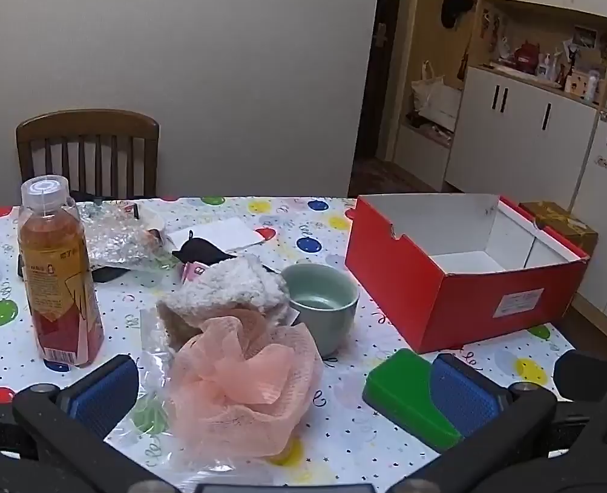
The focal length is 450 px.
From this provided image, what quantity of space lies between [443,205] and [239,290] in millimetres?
428

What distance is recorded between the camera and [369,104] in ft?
11.091

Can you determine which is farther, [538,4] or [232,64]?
[538,4]

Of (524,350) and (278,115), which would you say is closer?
(524,350)

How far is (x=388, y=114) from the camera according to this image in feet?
11.140

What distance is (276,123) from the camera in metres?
1.502

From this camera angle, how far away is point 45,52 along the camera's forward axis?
3.571 feet

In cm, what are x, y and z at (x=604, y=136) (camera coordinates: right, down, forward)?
(145.2, -52.9, 178.5)

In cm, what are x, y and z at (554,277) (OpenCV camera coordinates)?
(32.8, 3.9, 52.8)

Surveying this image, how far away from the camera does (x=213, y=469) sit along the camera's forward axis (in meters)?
0.337

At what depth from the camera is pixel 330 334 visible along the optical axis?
459 mm

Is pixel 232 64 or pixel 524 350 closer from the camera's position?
pixel 524 350

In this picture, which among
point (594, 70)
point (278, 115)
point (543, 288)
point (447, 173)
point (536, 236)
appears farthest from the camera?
point (447, 173)

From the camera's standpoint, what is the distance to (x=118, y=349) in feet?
1.466

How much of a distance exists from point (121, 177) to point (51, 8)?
1.909ft

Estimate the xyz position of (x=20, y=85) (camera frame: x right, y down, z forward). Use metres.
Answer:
(-0.838, -0.486, 1.103)

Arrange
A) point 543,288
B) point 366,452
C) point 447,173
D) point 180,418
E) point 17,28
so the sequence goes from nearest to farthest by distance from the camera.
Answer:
1. point 180,418
2. point 366,452
3. point 543,288
4. point 17,28
5. point 447,173

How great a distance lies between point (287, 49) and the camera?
1.385 m

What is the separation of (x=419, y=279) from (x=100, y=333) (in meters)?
0.354

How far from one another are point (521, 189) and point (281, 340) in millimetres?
2355

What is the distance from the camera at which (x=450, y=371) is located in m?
0.127

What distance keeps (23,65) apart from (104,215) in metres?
0.912

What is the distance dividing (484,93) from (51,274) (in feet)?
8.879
